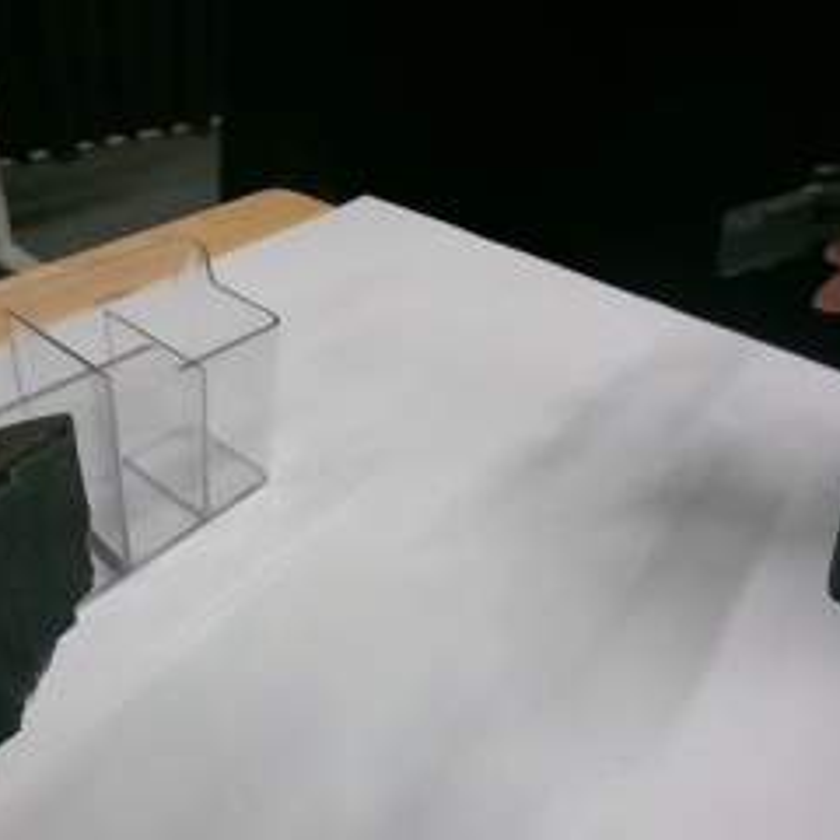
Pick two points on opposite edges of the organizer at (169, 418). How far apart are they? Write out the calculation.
Physical size: about 11.5 cm
Edges: (64, 275), (150, 556)
Size in pixels = sqrt((150 - 64)^2 + (556 - 275)^2) = 294 px
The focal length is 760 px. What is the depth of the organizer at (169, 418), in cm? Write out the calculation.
Distance from the camera = focal length * physical size / size in pixels = 760 * 11.5 / 294 = 29.7 cm
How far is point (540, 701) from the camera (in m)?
0.280
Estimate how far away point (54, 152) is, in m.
2.219
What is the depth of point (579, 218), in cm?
110.6
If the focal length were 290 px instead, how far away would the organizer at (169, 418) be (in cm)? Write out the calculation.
Distance from the camera = focal length * physical size / size in pixels = 290 * 11.5 / 294 = 11.3 cm
